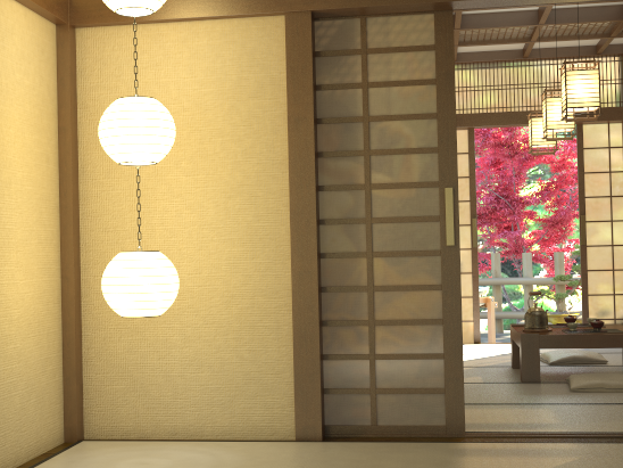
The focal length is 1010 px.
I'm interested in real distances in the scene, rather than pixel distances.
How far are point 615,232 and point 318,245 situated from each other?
5.96 meters

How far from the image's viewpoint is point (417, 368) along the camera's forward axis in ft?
17.5

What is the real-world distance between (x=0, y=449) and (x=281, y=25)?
2549 mm

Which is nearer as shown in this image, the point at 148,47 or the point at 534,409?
the point at 148,47

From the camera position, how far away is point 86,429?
5407mm

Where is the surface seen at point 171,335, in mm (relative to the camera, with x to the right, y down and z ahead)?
(-751, 540, 5362)

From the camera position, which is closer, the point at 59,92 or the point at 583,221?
the point at 59,92

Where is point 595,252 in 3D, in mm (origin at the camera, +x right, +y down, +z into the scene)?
(2897, 186, 10432)

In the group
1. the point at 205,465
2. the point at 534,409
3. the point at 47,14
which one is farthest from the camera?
the point at 534,409

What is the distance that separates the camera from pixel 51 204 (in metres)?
5.23

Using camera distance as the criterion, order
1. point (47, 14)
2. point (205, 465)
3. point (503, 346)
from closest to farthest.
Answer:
point (205, 465) → point (47, 14) → point (503, 346)

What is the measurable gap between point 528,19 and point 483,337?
4731mm

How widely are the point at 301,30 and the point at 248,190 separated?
2.89 ft

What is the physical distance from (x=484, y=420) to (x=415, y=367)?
0.66 m

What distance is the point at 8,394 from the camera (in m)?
4.64

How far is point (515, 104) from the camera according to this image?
10443 mm

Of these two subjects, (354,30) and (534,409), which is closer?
(354,30)

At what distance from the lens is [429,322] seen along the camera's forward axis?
5.32m

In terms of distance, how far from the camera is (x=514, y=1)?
5197mm

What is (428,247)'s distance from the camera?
534 centimetres

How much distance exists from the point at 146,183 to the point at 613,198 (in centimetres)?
641

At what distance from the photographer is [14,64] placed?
480cm

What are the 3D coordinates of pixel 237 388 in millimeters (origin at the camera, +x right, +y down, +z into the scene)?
(-394, 816, 5314)
